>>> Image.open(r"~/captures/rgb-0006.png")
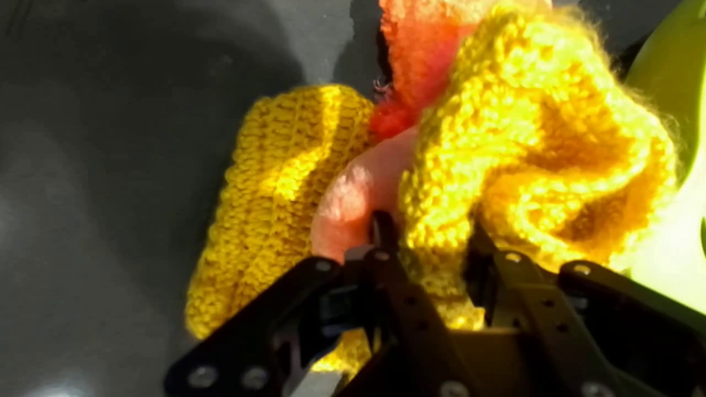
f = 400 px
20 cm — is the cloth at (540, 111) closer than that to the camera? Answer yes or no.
yes
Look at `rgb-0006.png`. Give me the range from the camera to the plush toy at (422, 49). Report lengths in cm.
The distance from the camera to the plush toy at (422, 49) is 18.8 cm.
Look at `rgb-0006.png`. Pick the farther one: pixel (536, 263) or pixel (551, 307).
Between pixel (536, 263) and pixel (551, 307), the one lying at greater depth is pixel (536, 263).
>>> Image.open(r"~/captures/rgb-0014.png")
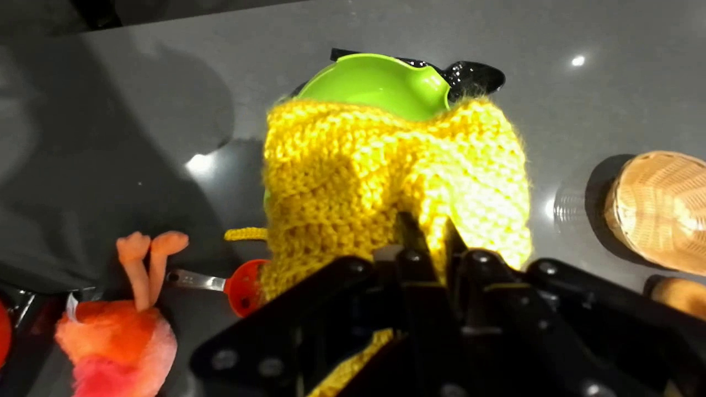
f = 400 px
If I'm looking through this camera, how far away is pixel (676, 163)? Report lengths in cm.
Pixel (676, 163) is at a depth of 54.9 cm.
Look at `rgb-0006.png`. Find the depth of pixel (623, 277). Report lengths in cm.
Pixel (623, 277) appears at a camera distance of 11.7 cm.
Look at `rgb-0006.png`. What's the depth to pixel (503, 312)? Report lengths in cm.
The depth of pixel (503, 312) is 11.6 cm.
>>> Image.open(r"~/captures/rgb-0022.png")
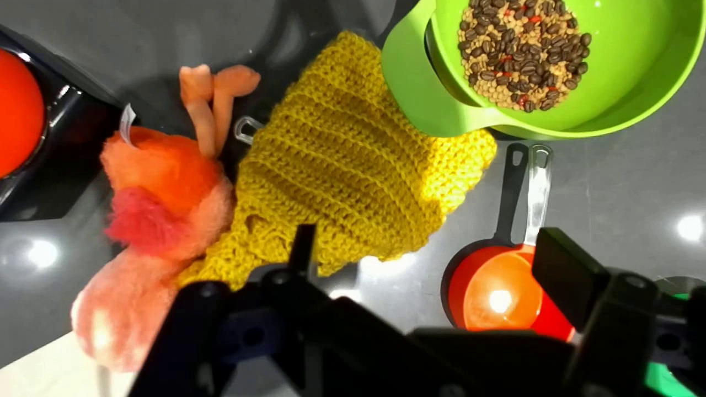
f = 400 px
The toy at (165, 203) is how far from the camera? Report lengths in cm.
Measured from the camera, the toy at (165, 203) is 28.0 cm away.
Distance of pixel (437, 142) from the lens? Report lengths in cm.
The z-distance from the camera to pixel (437, 142) is 31.6 cm.
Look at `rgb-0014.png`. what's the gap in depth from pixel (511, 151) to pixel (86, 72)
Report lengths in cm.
The depth of pixel (86, 72) minus the depth of pixel (511, 151) comes out to 25.7 cm.
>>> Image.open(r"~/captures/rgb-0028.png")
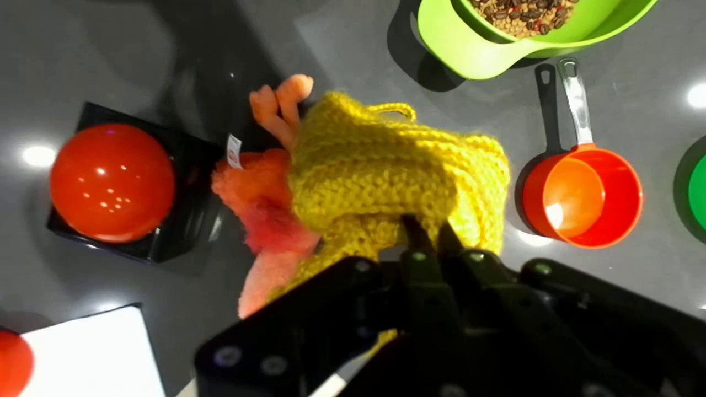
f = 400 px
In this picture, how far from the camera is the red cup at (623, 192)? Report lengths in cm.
The red cup at (623, 192) appears at a camera distance of 37.9 cm.
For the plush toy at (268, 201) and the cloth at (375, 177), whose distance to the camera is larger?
For the plush toy at (268, 201) versus the cloth at (375, 177), the deeper object is the plush toy.
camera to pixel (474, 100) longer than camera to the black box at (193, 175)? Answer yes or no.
yes
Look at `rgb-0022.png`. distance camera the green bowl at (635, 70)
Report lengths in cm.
Looking through the camera, the green bowl at (635, 70) is about 32.1 cm away.
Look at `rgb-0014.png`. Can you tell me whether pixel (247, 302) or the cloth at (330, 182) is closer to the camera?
Of the cloth at (330, 182) and pixel (247, 302), the one nearer the lens is the cloth at (330, 182).
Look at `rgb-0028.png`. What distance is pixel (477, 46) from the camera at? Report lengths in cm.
Measured from the camera, pixel (477, 46) is 31.5 cm away.
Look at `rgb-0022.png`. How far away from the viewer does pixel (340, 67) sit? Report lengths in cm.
The camera's distance to pixel (340, 67) comes out to 30.8 cm.
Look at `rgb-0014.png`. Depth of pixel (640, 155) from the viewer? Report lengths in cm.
Measured from the camera, pixel (640, 155) is 54.3 cm away.
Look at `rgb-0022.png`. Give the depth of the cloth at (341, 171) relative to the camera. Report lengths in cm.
From the look of it, the cloth at (341, 171) is 28.5 cm from the camera.
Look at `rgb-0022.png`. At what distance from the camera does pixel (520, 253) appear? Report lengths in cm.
Looking through the camera, pixel (520, 253) is about 33.7 cm away.
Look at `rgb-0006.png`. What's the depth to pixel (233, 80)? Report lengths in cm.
Seen from the camera, pixel (233, 80) lies at a depth of 21.5 cm.
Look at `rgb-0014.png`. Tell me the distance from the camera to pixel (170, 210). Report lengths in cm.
From the lens, pixel (170, 210) is about 44.2 cm away.
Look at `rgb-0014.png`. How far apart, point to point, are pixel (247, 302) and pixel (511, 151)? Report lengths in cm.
The direct distance between pixel (247, 302) and pixel (511, 151) works out to 31.5 cm.
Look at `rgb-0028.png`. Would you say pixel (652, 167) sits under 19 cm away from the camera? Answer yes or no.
no
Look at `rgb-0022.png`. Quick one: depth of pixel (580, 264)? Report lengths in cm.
In camera coordinates, pixel (580, 264) has a depth of 13.0 cm.
